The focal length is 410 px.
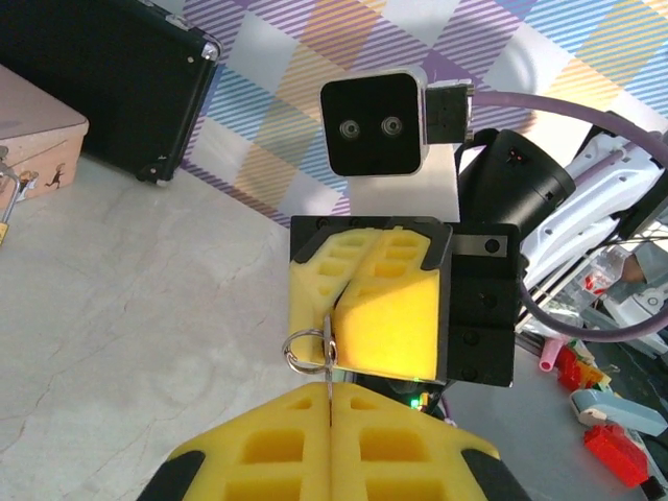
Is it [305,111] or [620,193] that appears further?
[305,111]

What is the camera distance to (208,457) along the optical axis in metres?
0.061

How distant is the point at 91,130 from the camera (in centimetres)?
53.0

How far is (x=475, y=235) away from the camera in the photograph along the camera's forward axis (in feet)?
0.575

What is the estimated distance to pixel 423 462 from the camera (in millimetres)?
60

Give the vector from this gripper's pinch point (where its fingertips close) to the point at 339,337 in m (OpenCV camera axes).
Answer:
(0.002, -0.012, 0.016)

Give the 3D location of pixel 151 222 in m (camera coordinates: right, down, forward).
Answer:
(-0.225, -0.037, 0.522)

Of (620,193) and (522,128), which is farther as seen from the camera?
(522,128)

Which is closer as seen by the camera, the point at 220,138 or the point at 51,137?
the point at 51,137

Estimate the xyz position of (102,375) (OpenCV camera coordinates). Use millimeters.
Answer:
(-189, 104, 341)

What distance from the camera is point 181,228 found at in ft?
1.786

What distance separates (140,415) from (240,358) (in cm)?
11.6

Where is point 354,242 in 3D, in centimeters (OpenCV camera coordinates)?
(1.0, -0.3, 15.5)

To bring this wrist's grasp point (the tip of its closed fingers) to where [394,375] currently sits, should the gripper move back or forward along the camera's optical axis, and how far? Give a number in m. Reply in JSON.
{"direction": "forward", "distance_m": 0.024}

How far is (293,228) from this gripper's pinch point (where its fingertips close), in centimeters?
11.2

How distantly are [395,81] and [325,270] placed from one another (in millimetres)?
83

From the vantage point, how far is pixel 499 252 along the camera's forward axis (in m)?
0.172

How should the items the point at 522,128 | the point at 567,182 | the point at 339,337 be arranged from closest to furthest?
the point at 339,337 < the point at 567,182 < the point at 522,128

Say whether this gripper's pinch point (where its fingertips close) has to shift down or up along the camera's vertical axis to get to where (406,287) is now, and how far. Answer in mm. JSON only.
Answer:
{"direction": "up", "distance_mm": 25}

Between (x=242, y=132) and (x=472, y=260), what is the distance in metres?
0.590

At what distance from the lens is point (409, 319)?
4.56 inches

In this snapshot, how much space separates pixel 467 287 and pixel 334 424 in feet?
0.388

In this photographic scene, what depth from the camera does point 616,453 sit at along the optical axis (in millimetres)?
603

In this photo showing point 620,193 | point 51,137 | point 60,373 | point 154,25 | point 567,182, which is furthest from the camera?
point 154,25

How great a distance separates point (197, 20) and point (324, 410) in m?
0.691

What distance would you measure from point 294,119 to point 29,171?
377 mm

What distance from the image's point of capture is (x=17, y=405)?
0.963 feet
